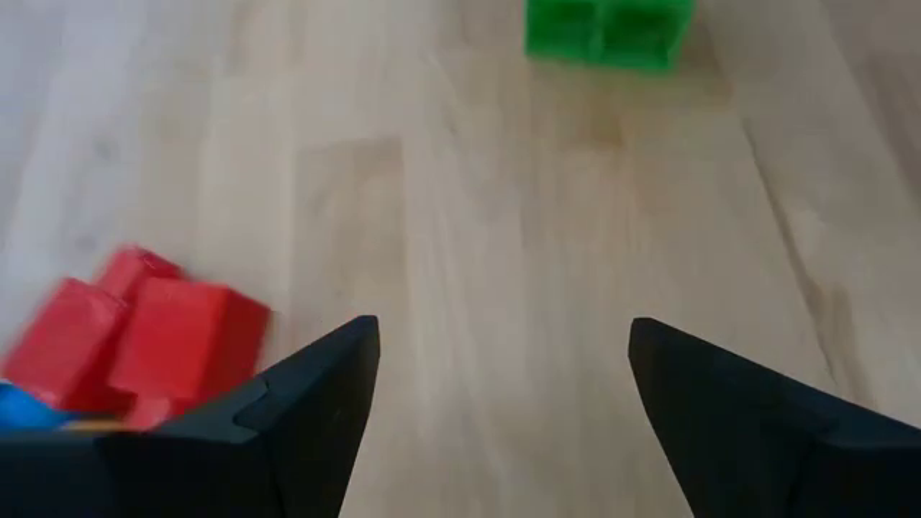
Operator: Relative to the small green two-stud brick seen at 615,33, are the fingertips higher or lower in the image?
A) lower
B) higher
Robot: A)
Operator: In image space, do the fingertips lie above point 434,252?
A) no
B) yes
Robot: A)
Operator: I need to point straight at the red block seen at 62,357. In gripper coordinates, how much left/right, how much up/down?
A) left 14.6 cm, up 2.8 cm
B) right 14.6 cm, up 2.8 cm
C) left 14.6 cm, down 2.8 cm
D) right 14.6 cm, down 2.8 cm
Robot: C)
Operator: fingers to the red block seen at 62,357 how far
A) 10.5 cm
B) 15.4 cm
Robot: B)
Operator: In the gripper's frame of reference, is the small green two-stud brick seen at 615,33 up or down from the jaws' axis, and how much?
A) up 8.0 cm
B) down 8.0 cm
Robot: A)
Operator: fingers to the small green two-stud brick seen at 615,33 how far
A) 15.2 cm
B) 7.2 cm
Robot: A)
